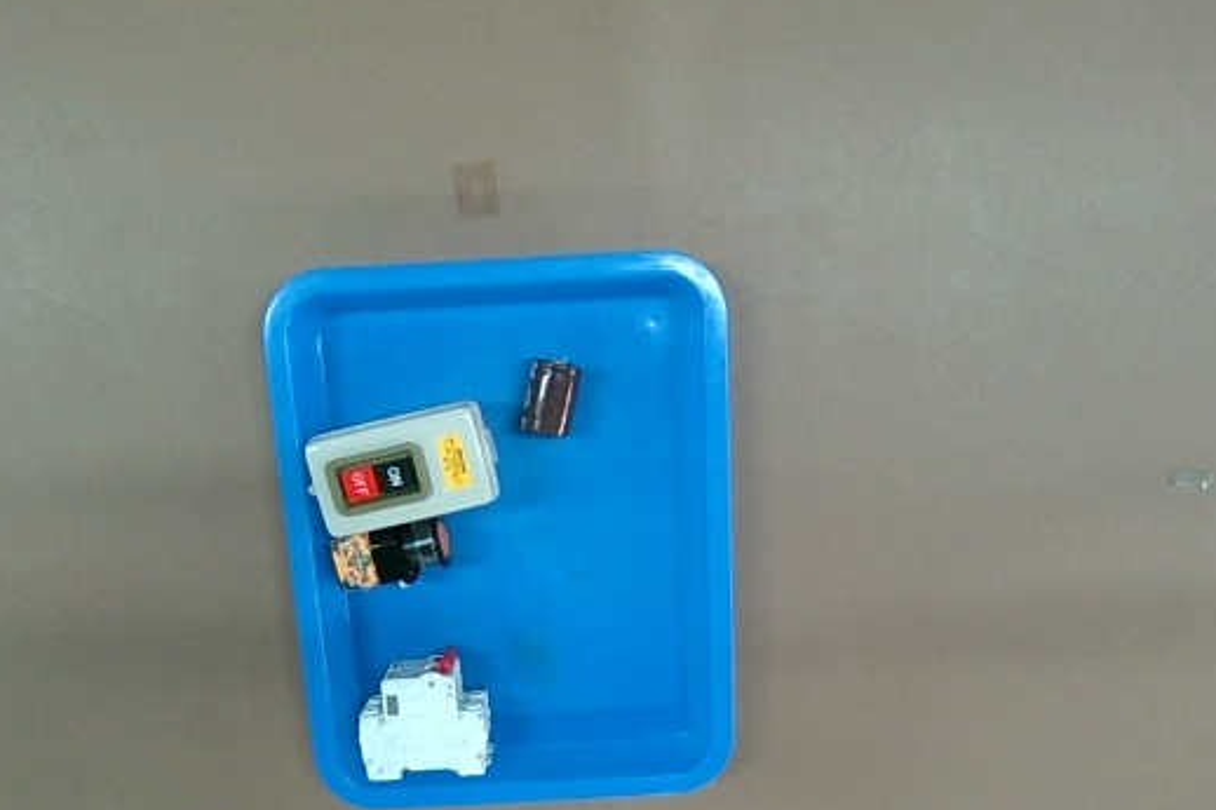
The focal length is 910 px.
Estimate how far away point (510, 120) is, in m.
0.517
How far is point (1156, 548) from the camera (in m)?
0.577
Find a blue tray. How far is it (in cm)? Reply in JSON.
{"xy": [585, 592], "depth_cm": 57.8}
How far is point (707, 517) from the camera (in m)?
0.541
